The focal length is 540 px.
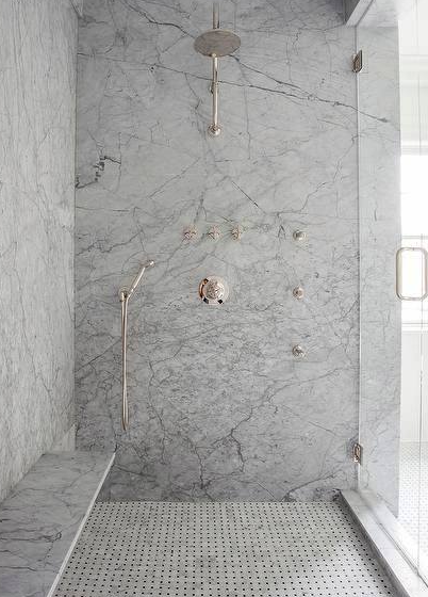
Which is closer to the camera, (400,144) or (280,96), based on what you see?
(400,144)

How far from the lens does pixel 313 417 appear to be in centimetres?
275

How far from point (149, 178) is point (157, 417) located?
1.19m

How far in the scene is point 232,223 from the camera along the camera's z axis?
2.70 m

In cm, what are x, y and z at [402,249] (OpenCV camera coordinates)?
(79, -20, 226)

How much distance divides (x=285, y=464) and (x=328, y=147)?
1600 mm

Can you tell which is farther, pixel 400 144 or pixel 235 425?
pixel 235 425

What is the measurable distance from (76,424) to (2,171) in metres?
1.48

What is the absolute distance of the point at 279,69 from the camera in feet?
8.83

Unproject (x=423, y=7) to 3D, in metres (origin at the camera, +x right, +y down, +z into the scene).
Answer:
(0.85, -1.17, 2.17)

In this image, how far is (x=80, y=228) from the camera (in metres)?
2.70

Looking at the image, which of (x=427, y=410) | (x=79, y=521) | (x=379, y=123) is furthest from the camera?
(x=379, y=123)

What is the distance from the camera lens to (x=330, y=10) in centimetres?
269

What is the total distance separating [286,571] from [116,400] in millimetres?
1152

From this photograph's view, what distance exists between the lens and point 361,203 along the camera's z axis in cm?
268

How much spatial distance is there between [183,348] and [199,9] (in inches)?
66.7

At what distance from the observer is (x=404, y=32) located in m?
2.21

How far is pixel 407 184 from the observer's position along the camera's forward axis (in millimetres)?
2149

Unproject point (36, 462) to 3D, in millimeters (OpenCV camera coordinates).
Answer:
(-689, 635, 2135)

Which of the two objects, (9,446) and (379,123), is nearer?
(9,446)

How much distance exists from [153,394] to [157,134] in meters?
1.29

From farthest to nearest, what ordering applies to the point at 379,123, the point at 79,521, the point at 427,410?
the point at 379,123
the point at 427,410
the point at 79,521

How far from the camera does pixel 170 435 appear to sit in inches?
108
